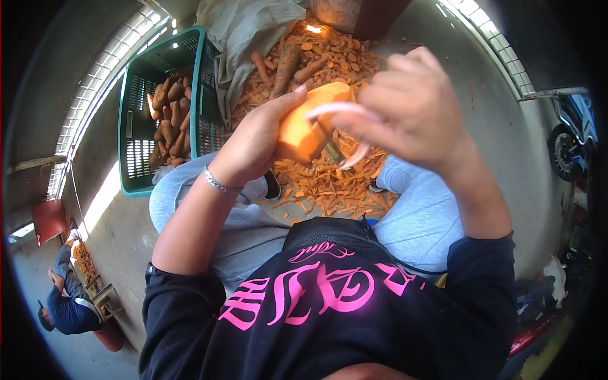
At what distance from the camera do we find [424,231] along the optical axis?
1.005 ft

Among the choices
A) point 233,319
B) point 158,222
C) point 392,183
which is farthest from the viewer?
point 392,183

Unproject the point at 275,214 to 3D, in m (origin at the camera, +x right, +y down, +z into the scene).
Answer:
(-0.116, 0.095, 0.755)

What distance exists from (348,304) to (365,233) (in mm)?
167

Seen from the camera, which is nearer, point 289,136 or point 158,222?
point 289,136

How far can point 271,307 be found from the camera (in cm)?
17.2

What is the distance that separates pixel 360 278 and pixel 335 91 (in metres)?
0.22

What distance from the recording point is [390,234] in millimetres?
364

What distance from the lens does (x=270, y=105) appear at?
0.17 metres

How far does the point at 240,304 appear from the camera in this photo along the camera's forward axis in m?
0.19

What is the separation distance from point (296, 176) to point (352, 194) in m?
0.22

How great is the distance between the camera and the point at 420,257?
12.02 inches

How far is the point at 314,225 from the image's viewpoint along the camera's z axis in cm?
33.5

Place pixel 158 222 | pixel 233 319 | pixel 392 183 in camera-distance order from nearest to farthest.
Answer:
pixel 233 319
pixel 158 222
pixel 392 183

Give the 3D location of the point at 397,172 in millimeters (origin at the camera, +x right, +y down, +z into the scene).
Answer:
(266, -52, 519)

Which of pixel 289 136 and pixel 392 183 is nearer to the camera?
pixel 289 136

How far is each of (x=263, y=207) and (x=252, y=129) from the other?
0.60 metres

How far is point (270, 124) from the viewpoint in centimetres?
16.6

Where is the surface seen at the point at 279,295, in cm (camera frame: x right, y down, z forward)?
(-2.8, 11.3, 18.9)

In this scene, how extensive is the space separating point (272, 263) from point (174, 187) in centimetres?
20.2

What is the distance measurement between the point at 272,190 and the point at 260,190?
0.410 ft

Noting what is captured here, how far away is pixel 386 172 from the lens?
1.904ft
